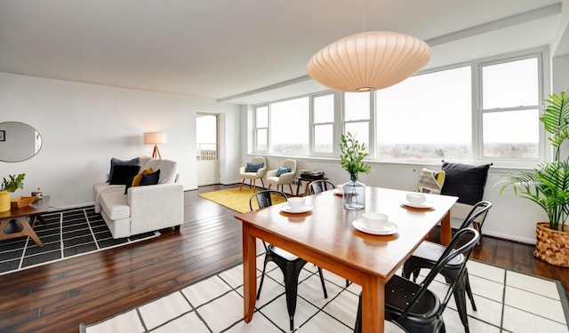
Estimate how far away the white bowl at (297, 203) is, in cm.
169.9
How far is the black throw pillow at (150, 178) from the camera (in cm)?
326.4
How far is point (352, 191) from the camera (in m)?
1.794
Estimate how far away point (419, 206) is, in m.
1.810
